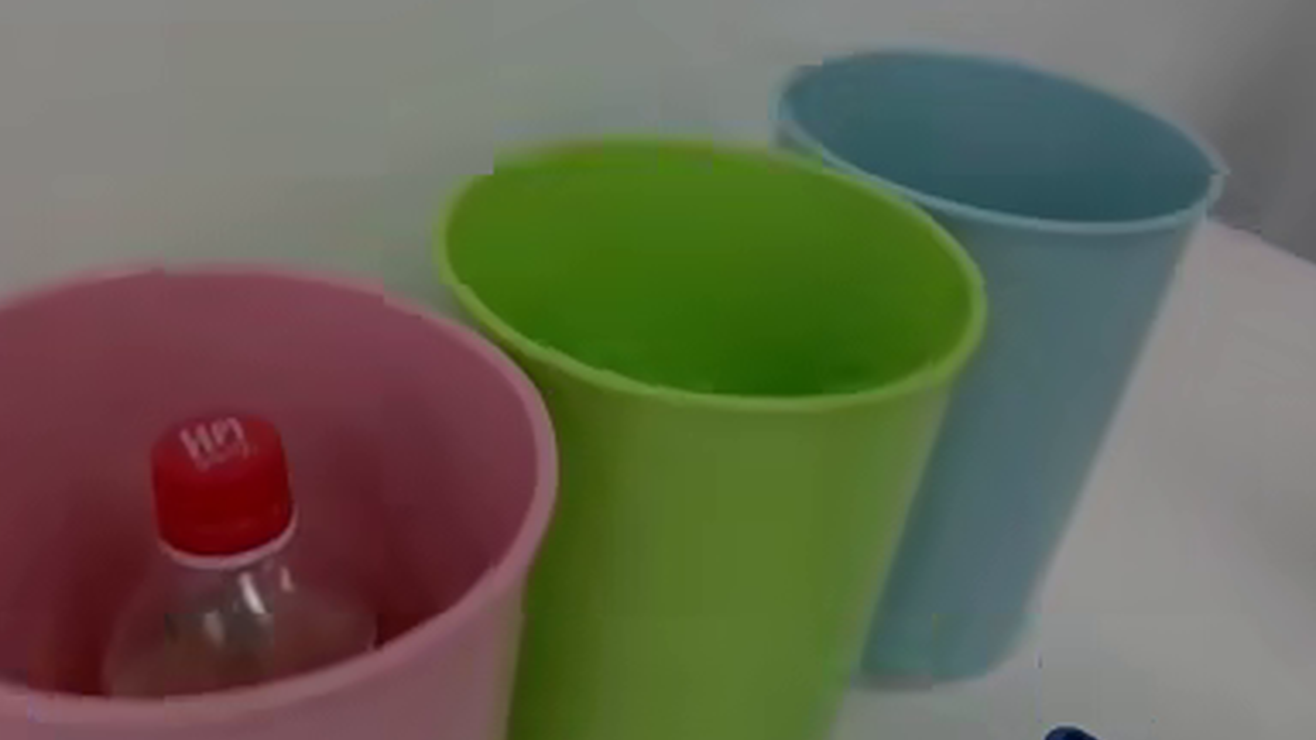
Estimate the red cap @ column 221, row 481's real width, not how big it looks in the image. Give it in millimetres. Roughly is fine. Answer in a sentence.
It measures about 32 mm.
What's the spatial distance between the bottle @ column 231, row 580 and the red cap @ column 221, row 481 in millimetres? Roughly is fine. Tell me briefly.
Looks like 29 mm.
please estimate depth for the red cap @ column 221, row 481
Give it in millimetres. Roughly is fine. Tell me briefly.
335 mm, roughly.
